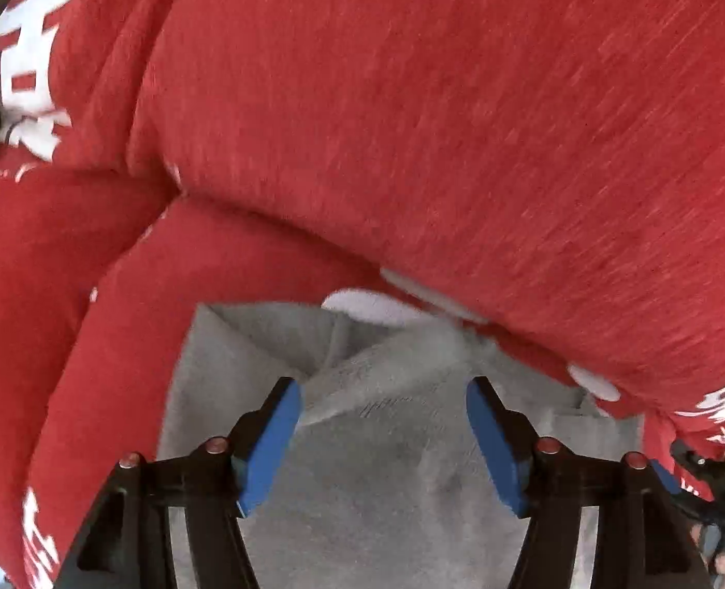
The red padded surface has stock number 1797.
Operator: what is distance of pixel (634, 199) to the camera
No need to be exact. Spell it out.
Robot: Seventy-eight millimetres
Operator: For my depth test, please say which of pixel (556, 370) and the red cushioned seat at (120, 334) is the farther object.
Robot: Pixel (556, 370)
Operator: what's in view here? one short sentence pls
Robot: A grey cloth lying on a red padded surface with white markings, with black and blue gripper fingers at the bottom edge.
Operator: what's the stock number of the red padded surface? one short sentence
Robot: The red padded surface's stock number is 1797.
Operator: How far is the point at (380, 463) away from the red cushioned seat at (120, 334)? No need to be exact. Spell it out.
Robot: One hundred eighty-four millimetres
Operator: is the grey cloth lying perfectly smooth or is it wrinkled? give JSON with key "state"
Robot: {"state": "wrinkled"}
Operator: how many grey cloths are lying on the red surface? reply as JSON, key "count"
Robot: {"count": 1}
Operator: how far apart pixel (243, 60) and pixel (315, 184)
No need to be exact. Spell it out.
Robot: Sixty-eight millimetres
